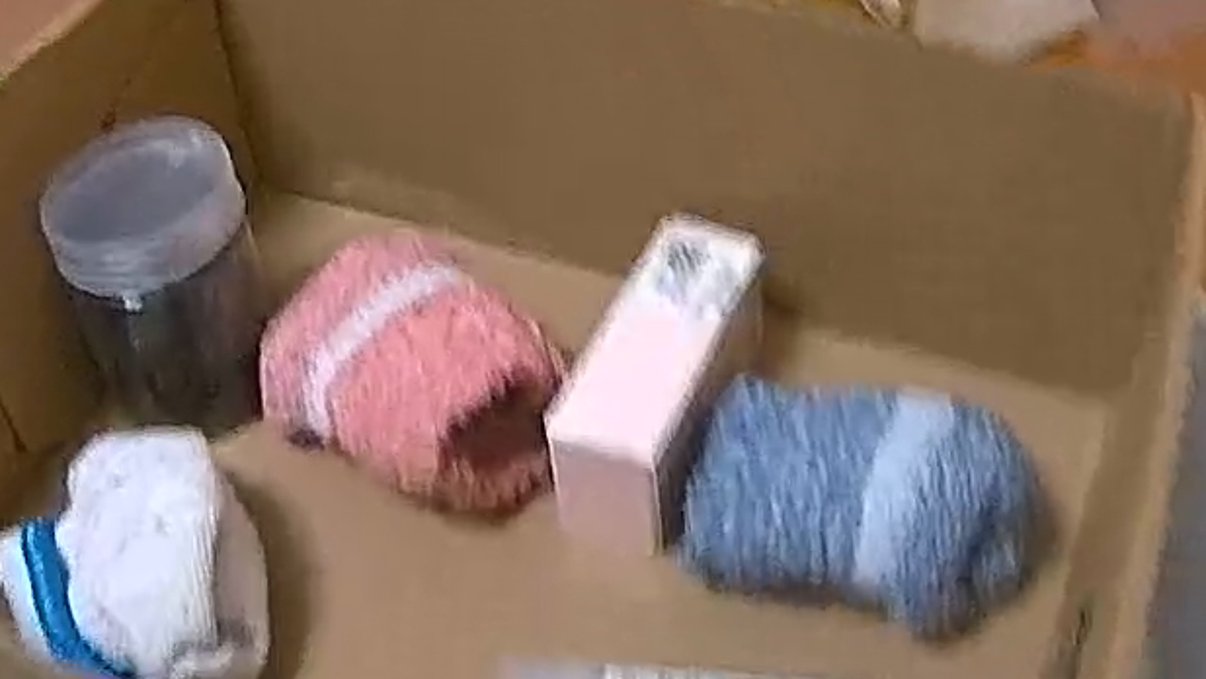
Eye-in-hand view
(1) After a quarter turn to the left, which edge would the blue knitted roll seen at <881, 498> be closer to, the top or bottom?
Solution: top
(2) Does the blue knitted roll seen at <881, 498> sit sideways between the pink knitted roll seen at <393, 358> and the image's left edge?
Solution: no
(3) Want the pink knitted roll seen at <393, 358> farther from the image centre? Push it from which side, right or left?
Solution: right
